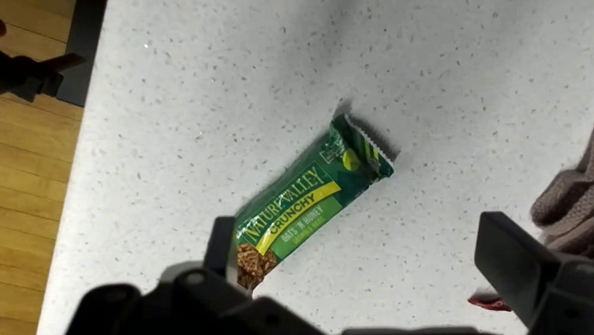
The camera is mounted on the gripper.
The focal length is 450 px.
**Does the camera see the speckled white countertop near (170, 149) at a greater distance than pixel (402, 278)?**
No

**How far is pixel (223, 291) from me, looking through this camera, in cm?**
10.4 cm

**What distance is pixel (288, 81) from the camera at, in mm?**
275 mm

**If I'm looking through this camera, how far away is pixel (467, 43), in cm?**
28.4 cm

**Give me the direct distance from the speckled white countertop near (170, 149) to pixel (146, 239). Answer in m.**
0.067 m

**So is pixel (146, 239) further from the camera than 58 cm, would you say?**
No

